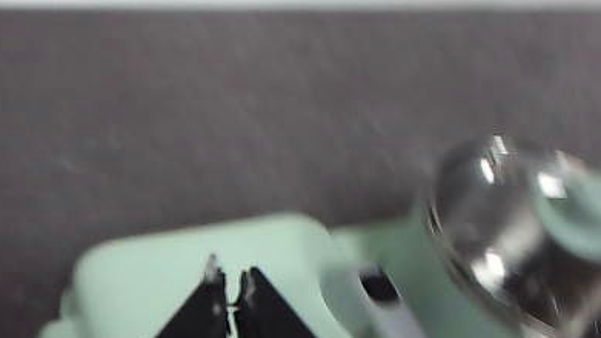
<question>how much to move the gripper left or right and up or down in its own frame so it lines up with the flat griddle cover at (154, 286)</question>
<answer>Left by 1.8 in; down by 5.7 in</answer>
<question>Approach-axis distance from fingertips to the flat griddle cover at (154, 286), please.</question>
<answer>8.7 in</answer>
